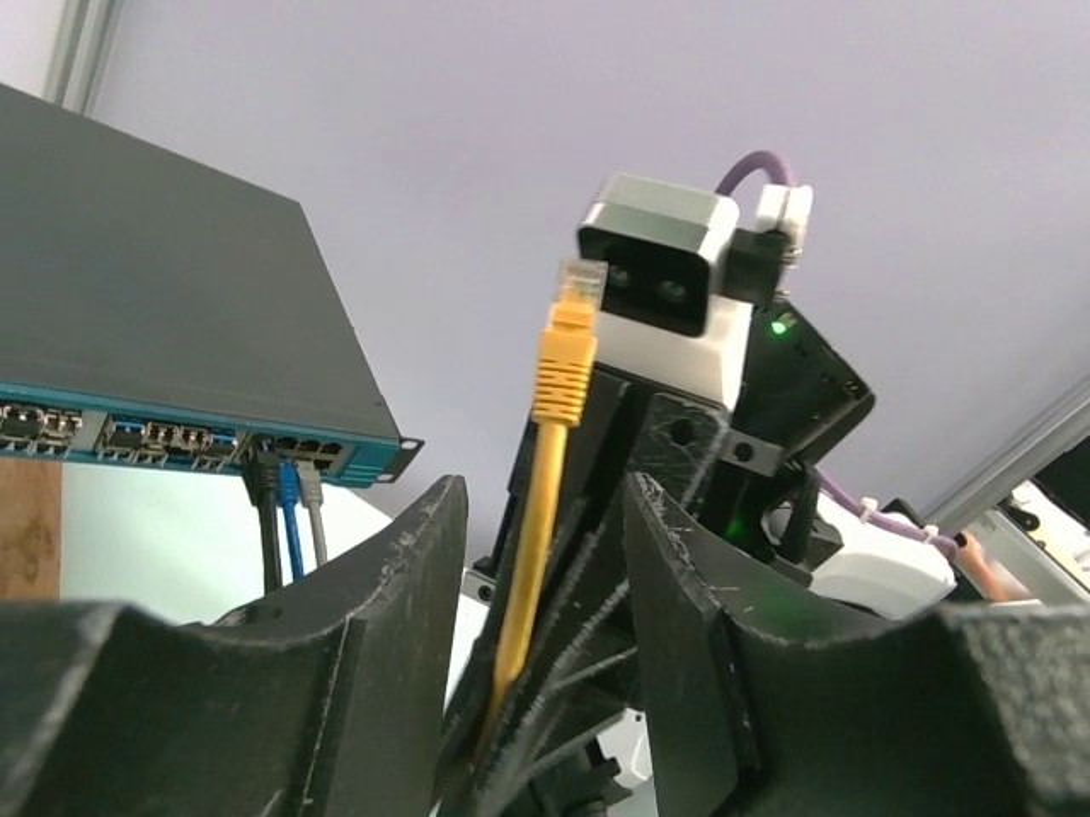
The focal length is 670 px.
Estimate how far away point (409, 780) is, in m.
0.094
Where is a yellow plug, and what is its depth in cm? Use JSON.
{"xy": [566, 353], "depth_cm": 16.3}
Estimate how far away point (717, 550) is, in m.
0.099
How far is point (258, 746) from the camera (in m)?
0.054
